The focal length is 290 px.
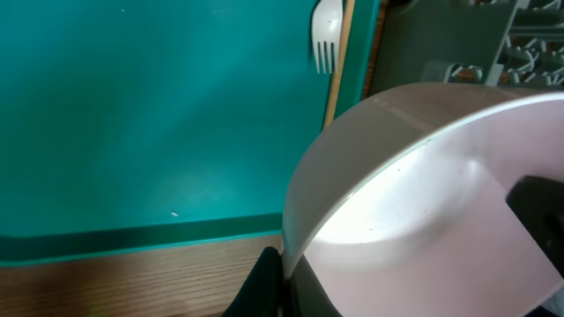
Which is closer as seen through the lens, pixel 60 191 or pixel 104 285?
pixel 60 191

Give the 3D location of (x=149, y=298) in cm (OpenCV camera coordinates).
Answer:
(-13.2, 13.8, 28.1)

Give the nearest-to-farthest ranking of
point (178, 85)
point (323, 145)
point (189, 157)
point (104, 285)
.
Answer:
point (323, 145)
point (178, 85)
point (189, 157)
point (104, 285)

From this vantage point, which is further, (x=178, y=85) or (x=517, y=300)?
(x=178, y=85)

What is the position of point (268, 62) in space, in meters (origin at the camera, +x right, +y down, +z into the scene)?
(-0.011, -0.074, 0.220)

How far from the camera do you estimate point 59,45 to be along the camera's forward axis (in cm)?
17.5

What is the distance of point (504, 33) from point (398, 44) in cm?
8.0

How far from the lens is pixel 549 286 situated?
4.54 inches

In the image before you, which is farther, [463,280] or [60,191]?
[60,191]

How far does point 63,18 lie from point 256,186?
17.9 cm

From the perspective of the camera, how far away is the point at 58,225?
0.721ft

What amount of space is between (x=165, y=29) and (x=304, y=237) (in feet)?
0.590

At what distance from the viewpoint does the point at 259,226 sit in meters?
0.270

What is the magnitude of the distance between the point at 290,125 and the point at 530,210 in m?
0.170

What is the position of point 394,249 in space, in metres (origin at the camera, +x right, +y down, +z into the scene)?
(0.055, 0.044, 0.140)

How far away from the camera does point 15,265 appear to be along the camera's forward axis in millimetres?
206

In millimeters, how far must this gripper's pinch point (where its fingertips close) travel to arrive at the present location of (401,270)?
75

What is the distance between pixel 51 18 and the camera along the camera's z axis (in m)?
0.169

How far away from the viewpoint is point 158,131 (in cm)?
21.5

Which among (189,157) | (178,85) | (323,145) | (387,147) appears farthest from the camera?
(189,157)

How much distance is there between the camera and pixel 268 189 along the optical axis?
10.53 inches

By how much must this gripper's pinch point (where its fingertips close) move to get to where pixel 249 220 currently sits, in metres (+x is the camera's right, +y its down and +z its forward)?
(-0.030, 0.024, 0.175)

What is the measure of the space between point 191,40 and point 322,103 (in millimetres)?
116

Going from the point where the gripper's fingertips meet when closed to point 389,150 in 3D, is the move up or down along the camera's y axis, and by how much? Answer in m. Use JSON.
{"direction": "up", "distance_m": 0.036}

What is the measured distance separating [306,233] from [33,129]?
0.212m

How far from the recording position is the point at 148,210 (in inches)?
9.38

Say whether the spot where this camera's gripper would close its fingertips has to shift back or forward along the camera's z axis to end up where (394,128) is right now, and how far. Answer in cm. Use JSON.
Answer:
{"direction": "back", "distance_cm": 2.4}
